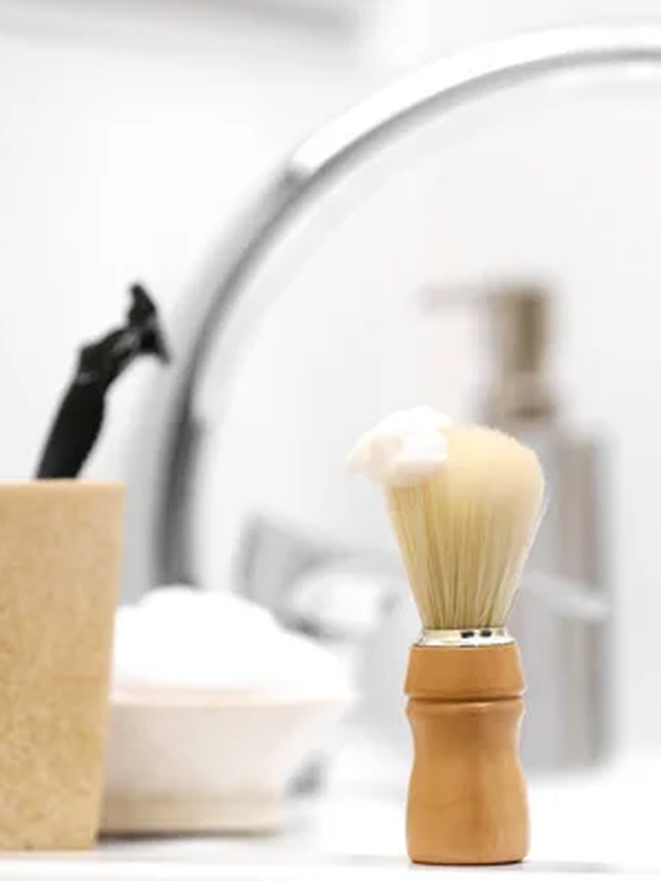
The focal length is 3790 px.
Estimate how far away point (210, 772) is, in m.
1.08
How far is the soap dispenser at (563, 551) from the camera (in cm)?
137.0
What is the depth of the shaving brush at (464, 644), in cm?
96.4
